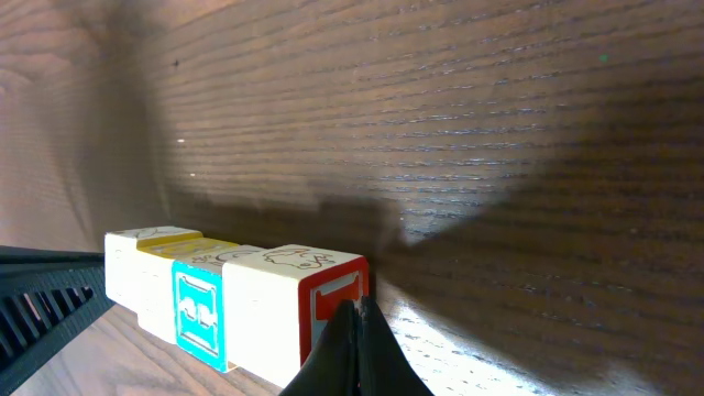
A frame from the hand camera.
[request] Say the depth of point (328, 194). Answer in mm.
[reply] About 118mm
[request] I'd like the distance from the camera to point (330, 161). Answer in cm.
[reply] About 11.7cm
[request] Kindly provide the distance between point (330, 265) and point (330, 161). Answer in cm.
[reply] About 3.7cm
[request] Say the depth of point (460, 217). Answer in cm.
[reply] About 9.4cm
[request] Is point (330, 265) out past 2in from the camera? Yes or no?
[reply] Yes
